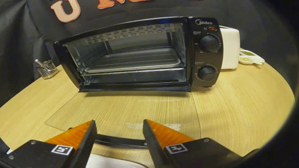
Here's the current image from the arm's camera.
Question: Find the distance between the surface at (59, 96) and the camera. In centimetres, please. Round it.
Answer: Approximately 23 cm

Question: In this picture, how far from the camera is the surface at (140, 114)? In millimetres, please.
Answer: Approximately 198 mm

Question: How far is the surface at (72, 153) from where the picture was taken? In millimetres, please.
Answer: Approximately 47 mm

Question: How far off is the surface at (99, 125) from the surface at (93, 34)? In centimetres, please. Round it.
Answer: Approximately 20 cm

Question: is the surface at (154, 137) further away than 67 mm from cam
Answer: Yes

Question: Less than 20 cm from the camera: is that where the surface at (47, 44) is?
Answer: No

